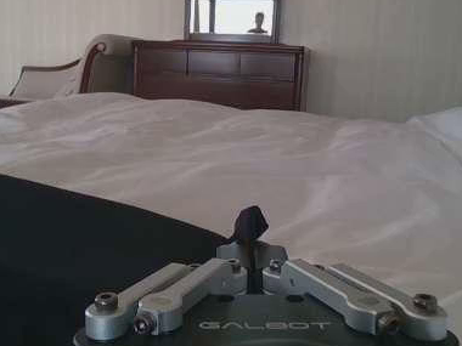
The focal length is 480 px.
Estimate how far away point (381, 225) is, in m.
0.486
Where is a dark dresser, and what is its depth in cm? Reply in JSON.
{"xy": [232, 74], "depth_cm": 305.0}
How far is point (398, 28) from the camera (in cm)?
321.4
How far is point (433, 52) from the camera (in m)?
3.184
